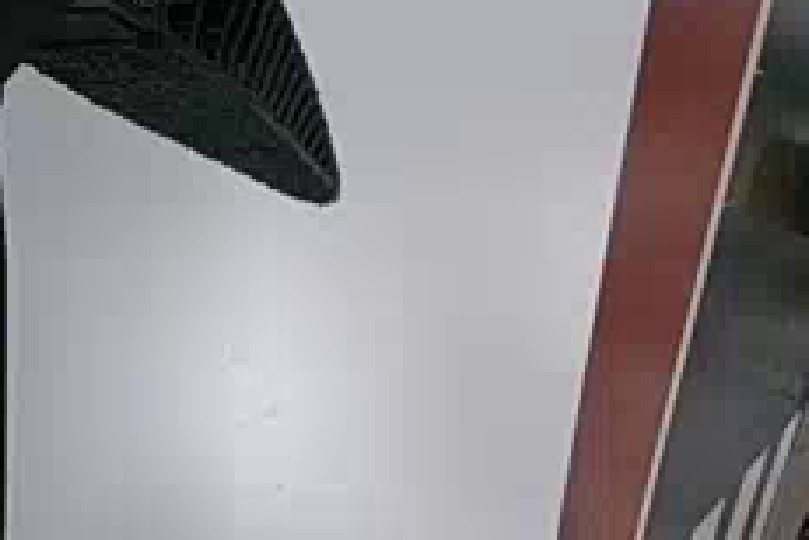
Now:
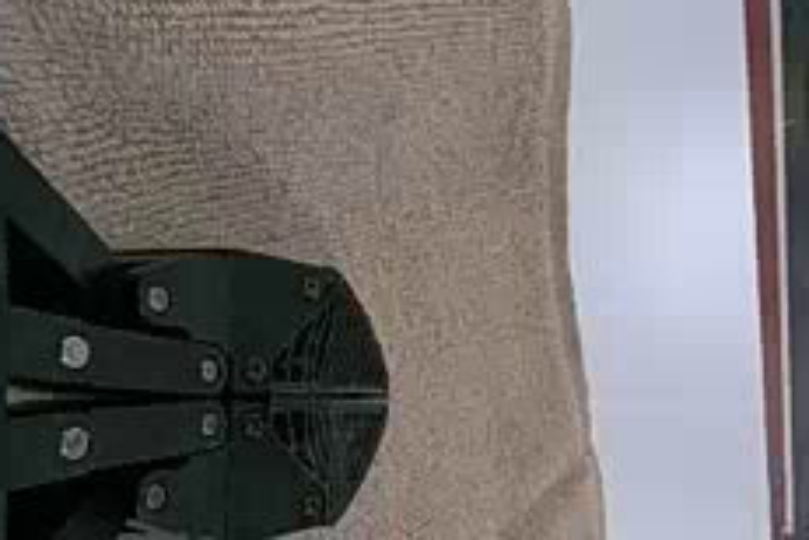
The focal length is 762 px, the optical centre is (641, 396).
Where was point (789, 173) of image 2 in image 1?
[718, 248]
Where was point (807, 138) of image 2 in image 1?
[743, 219]
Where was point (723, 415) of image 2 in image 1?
out of view
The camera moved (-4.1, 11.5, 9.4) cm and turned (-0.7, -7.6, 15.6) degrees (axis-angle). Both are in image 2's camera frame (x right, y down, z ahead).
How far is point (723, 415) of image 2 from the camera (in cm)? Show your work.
Same point in image 1: out of view, so can't triangulate
Depth ~ 48.2 cm
